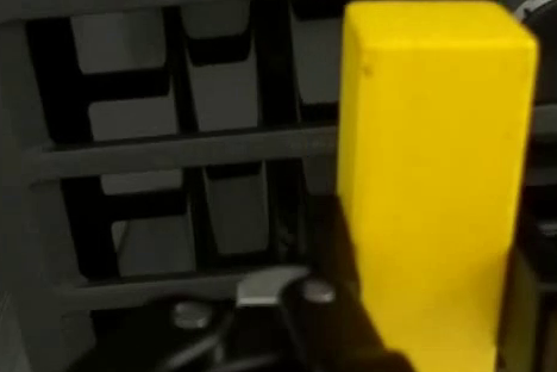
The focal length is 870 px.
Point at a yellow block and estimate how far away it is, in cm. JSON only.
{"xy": [437, 68], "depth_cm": 14.3}
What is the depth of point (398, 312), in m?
0.157
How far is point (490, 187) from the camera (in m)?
0.150
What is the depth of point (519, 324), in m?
0.148
